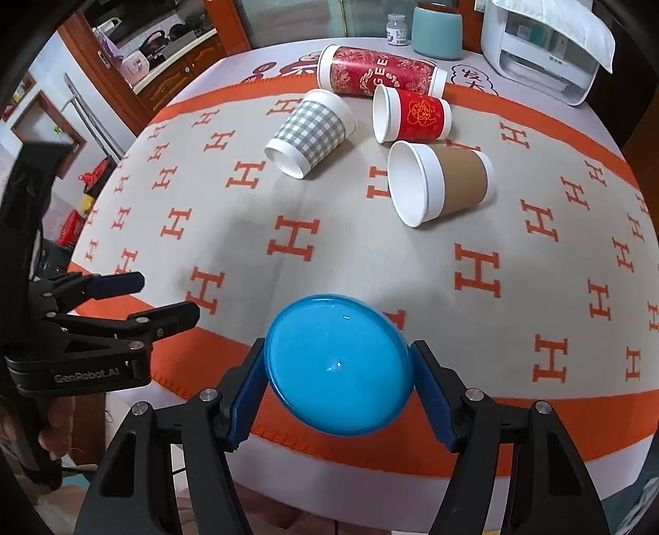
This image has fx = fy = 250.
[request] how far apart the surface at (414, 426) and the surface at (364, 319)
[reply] 5.1 inches.
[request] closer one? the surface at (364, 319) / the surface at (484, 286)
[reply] The surface at (364, 319).
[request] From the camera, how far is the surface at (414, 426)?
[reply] 6.7 inches.
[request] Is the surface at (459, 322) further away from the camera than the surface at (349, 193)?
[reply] No.
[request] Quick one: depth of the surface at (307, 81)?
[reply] 13.3 inches.
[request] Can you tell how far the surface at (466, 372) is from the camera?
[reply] 7.0 inches.
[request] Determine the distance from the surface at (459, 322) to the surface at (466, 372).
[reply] 1.7 inches.
